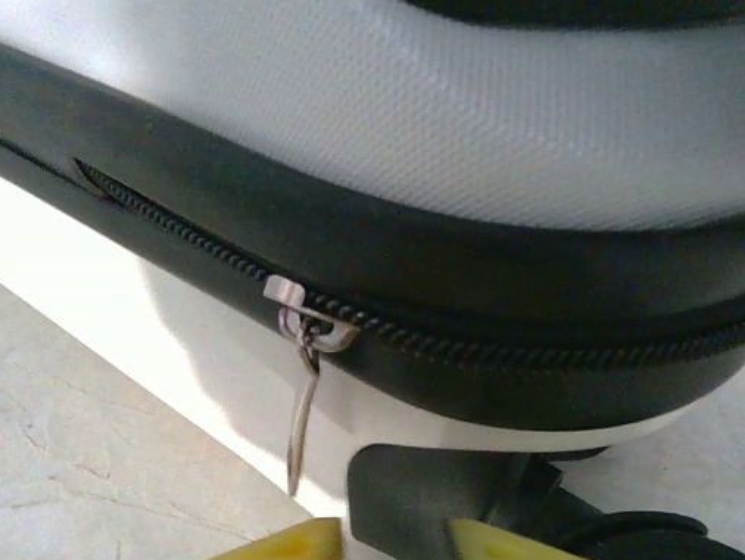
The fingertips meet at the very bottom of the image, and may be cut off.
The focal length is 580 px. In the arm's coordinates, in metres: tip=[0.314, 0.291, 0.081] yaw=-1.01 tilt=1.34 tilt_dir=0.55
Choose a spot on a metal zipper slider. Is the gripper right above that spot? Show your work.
Metal zipper slider: pixel (320, 335)
Spot straight below the gripper: below the image
Gap right in the image ≈ -0.012 m
Gap up in the image ≈ 0.013 m
Image right, in the arm's axes = (cos(yaw), sin(yaw)) = (cos(-1.01), sin(-1.01)) = (0.532, -0.847)
Image up, in the arm's axes = (-sin(yaw), cos(yaw)) = (0.847, 0.532)
Move = gap right * image right + gap up * image up = -0.012 * (0.532, -0.847) + 0.013 * (0.847, 0.532) = (0.005, 0.017) m
Target = tip + move = (0.314, 0.291) + (0.005, 0.017) = (0.319, 0.308) m
Distance to move = sqrt(0.005^2 + 0.017^2) = 0.018 m
Lined up (within 0.02 m)? 0.018 < 0.02, so yes
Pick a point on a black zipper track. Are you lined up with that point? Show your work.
Black zipper track: pixel (433, 347)
Spot straight below the gripper: below the image
Gap right in the image ≈ 0.003 m
Gap up in the image ≈ 0.007 m
Image right, in the arm's axes = (cos(yaw), sin(yaw)) = (cos(-1.01), sin(-1.01)) = (0.532, -0.847)
Image up, in the arm's axes = (-sin(yaw), cos(yaw)) = (0.847, 0.532)
Move = gap right * image right + gap up * image up = 0.003 * (0.532, -0.847) + 0.007 * (0.847, 0.532) = (0.008, 0.001) m
Target = tip + move = (0.314, 0.291) + (0.008, 0.001) = (0.322, 0.292) m
Distance to move = sqrt(0.008^2 + 0.001^2) = 0.008 m
Lined up (within 0.02 m)? 0.008 < 0.02, so yes
